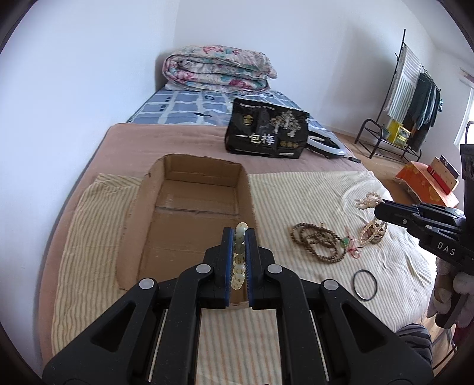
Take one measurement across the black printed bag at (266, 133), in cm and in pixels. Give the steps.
Physical span ≈ 15.0 cm
Endpoints: (263, 156), (271, 103)
Apparent span = √((271 - 263)² + (156 - 103)²) = 54 px
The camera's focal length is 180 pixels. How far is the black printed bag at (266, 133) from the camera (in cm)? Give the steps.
Distance = focal length × physical span / apparent span = 180 × 15.0 / 54 = 50.0 cm
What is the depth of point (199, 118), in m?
0.68
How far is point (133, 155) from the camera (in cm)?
41.8
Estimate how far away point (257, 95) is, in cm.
117.3
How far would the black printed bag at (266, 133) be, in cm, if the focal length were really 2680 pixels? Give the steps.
Distance = focal length × physical span / apparent span = 2680 × 15.0 / 54 = 744.4 cm
